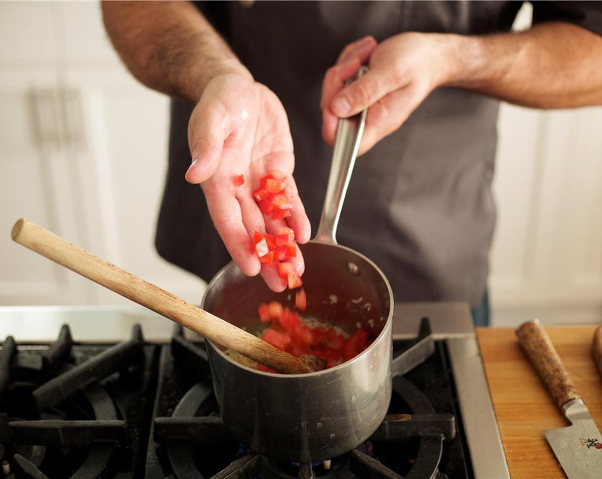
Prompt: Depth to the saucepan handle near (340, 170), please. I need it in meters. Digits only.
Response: 1.043

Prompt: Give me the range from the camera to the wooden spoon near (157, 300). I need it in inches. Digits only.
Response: 32.2

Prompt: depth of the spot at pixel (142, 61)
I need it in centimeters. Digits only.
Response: 128.9

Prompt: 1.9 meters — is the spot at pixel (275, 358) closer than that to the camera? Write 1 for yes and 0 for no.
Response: 1

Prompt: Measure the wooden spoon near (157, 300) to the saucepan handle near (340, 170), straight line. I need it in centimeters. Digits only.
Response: 29.7

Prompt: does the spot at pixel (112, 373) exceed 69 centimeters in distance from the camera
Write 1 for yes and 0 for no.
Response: 1

